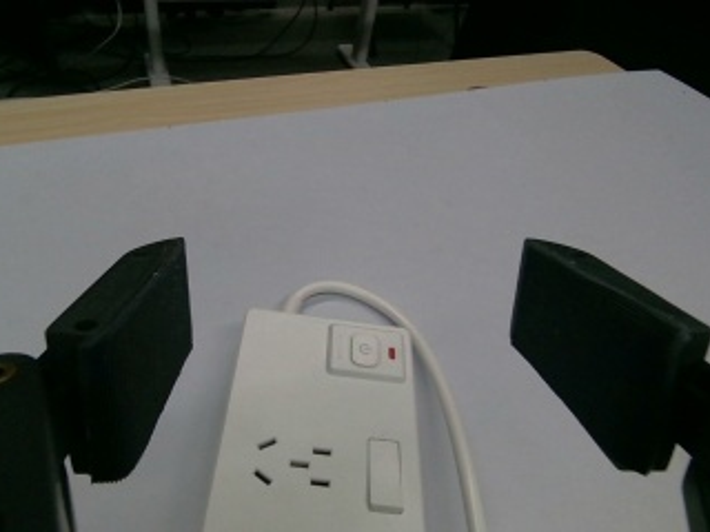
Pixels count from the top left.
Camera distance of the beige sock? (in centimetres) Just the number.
No beige sock in this image.
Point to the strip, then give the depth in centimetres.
(329, 442), 20.7 cm
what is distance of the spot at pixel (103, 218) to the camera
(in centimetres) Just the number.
30.0
